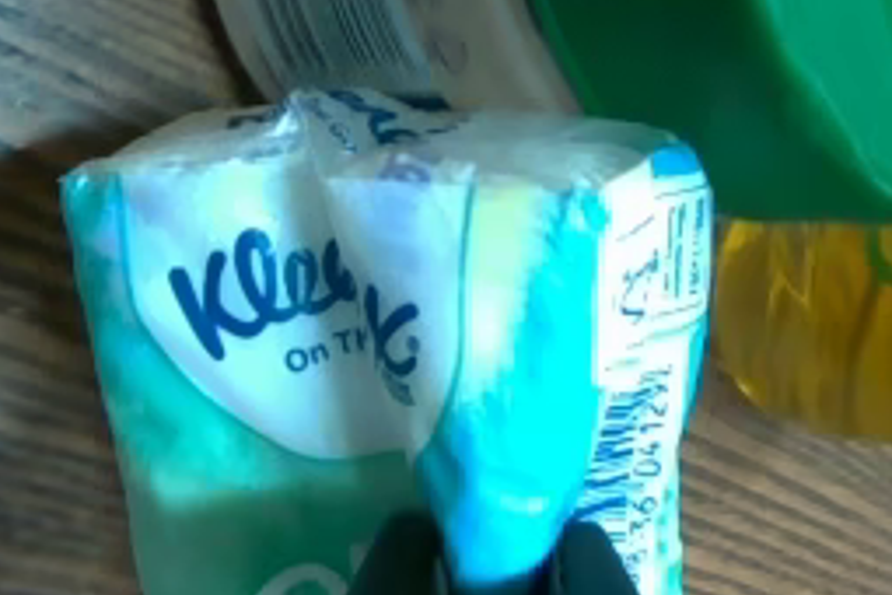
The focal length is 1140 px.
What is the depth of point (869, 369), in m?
0.169
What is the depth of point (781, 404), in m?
0.189
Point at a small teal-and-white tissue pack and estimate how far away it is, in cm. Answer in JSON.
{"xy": [397, 285], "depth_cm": 8.2}
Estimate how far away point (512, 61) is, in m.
0.097
